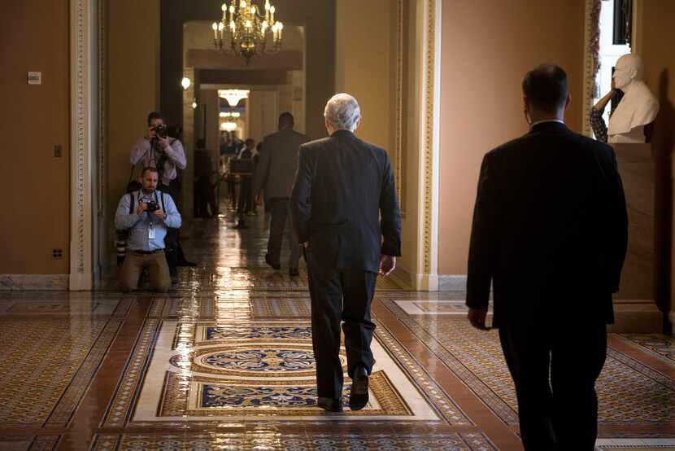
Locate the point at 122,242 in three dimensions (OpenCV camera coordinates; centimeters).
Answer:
(-198, 15, 934)

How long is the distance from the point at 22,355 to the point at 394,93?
5820 mm

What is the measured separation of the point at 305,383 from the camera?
5.57m

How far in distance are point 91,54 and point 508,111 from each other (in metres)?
3.86

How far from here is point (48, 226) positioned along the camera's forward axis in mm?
9094

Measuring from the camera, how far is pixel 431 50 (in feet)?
30.8

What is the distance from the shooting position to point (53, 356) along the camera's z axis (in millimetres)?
6258

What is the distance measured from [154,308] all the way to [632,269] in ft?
12.3

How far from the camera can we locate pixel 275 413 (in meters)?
4.92

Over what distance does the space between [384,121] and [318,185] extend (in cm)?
651

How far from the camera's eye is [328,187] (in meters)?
4.80

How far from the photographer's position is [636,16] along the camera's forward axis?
7.88m

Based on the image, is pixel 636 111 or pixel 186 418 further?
pixel 636 111

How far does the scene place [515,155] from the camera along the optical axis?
3293 mm

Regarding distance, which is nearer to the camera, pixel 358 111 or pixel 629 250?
pixel 358 111

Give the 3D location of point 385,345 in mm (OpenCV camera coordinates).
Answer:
(317, 800, 6762)

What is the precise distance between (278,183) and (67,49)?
8.66ft

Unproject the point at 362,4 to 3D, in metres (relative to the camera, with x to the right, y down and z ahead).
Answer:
(0.28, -2.48, 11.41)

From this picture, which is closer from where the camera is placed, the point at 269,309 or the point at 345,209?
the point at 345,209

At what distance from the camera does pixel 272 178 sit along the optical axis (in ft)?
34.8

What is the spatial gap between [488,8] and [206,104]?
22.9 metres

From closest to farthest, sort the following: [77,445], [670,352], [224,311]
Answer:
[77,445], [670,352], [224,311]

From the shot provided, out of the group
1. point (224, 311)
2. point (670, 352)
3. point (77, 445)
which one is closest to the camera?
point (77, 445)
